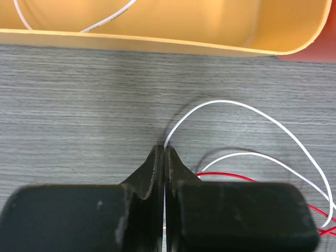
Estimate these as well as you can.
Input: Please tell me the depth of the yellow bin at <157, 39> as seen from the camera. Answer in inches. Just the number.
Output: 3.0
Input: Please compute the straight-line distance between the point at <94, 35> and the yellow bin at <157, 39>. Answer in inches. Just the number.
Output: 0.9
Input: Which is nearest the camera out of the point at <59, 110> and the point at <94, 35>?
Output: point at <94, 35>
